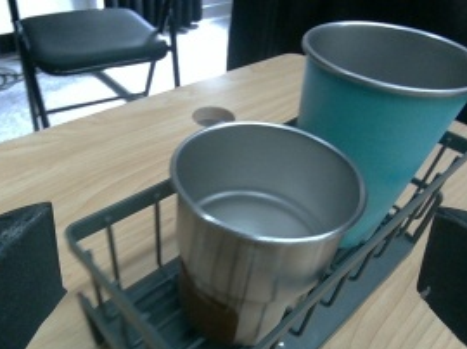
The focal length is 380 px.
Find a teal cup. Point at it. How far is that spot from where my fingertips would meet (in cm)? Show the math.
Where the fingertips would meet: pixel (236, 232), depth ≈ 11.4 cm
Teal cup: pixel (388, 116), depth ≈ 16.2 cm
Ahead = object depth - fingertip depth = 16.2 - 11.4 = 4.8 cm
Right of the fingertips ≈ 7.0 cm
Down from the fingertips ≈ -4.7 cm
Straight-line distance = sqrt(ahead^2 + right^2 + down^2) = sqrt(4.8^2 + 7.0^2 + (-4.7)^2) = 9.7 cm
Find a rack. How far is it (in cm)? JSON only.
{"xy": [159, 341], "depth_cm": 12.5}
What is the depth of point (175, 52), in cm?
113.1
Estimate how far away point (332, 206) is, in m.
0.17
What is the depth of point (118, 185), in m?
0.34
